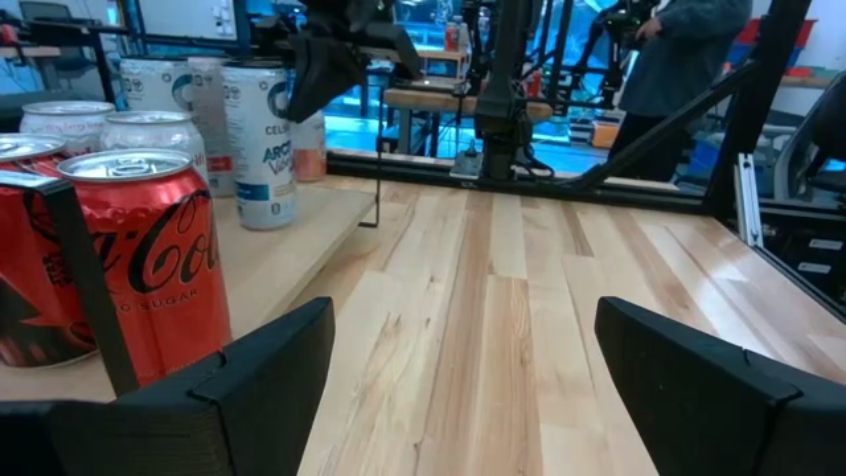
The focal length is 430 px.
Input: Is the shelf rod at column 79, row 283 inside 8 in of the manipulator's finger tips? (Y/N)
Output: Y
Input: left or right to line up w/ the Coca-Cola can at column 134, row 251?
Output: Left, I think.
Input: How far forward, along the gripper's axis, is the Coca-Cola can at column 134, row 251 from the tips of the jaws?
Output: Approximately 3.2 in.
